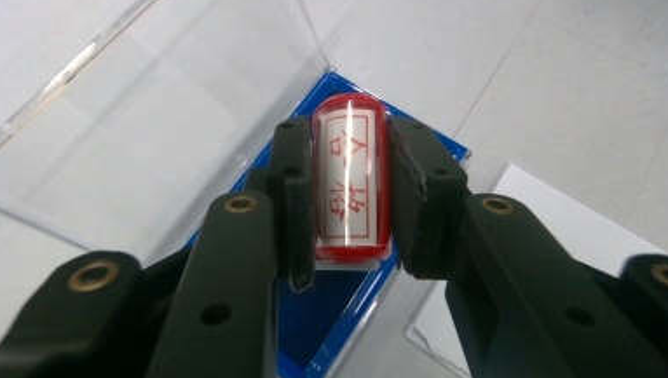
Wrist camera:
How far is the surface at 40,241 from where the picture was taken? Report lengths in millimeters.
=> 186 millimeters from the camera.
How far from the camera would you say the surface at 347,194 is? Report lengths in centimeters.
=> Close to 10.1 centimeters.
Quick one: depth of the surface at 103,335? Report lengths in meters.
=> Roughly 0.051 meters from the viewpoint.
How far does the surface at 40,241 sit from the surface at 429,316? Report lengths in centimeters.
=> Approximately 19.5 centimeters.
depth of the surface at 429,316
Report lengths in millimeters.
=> Depth: 172 millimeters.
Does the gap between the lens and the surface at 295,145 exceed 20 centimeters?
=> no
